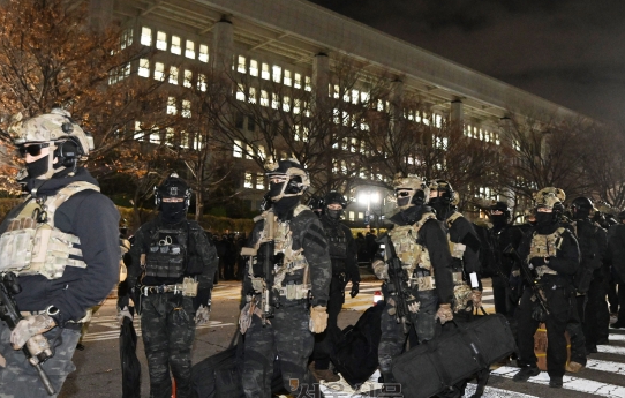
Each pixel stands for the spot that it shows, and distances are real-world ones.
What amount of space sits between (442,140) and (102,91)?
19.0 m

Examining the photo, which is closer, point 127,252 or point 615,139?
point 127,252

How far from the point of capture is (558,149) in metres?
34.0

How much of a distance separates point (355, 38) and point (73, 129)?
50178 mm

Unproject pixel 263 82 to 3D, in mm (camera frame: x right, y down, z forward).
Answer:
(-2143, -5128, 24771)

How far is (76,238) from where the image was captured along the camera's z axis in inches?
127

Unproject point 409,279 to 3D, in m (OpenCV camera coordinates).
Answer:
(0.93, 0.77, 5.36)

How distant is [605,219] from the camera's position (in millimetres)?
11731

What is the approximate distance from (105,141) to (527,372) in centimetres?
1360

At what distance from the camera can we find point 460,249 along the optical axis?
6.28 meters

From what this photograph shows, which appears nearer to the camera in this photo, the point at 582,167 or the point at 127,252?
the point at 127,252

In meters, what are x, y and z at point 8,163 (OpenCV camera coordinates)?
(-8.72, -1.05, 16.76)

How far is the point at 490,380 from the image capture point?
6.78m

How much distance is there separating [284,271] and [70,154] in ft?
6.58

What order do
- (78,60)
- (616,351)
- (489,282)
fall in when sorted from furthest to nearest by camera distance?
(489,282) → (78,60) → (616,351)

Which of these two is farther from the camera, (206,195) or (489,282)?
(206,195)

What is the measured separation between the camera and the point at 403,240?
5425 mm

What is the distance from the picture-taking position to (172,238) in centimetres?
522

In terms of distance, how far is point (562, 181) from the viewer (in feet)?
114

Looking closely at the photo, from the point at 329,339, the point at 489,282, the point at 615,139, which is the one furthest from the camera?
the point at 615,139

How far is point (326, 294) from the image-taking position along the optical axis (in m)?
4.78

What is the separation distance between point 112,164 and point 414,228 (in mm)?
14890

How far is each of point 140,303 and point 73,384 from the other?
2044mm
